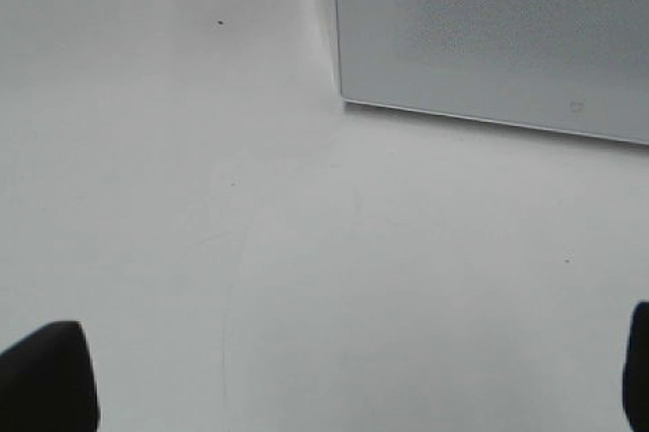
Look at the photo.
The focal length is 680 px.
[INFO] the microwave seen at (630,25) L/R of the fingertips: right
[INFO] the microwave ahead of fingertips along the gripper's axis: 0.320 m
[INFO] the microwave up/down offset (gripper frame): up: 0.030 m
